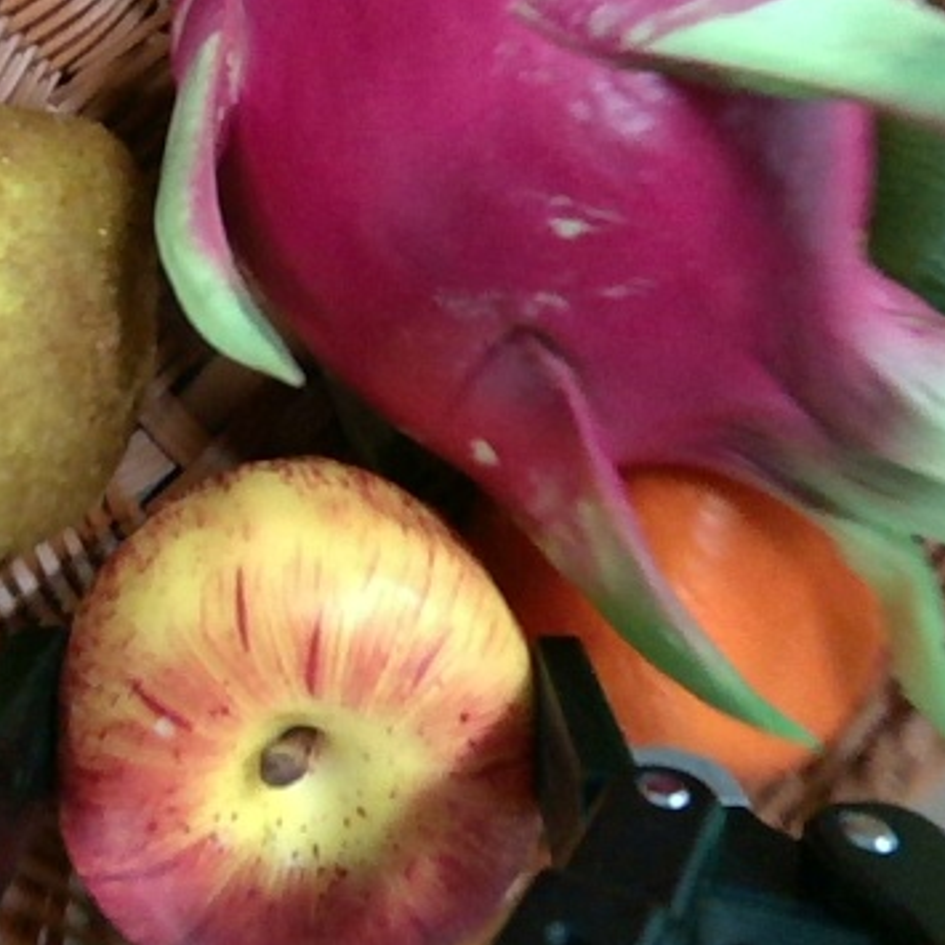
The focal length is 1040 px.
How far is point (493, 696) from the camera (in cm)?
13.6
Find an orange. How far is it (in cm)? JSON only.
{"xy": [757, 570], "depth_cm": 16.3}
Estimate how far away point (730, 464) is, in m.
0.154
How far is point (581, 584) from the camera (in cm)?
14.4
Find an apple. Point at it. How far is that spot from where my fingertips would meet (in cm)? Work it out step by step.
Where the fingertips would meet: pixel (300, 712), depth ≈ 16.4 cm
Apple: pixel (299, 690), depth ≈ 12.8 cm
Forward = object depth - fingertip depth = 12.8 - 16.4 = -3.6 cm
Right of the fingertips ≈ 0.2 cm
Down from the fingertips ≈ -1.6 cm
Total distance = sqrt(forward^2 + right^2 + down^2) = sqrt((-3.6)^2 + 0.2^2 + (-1.6)^2) = 3.9 cm
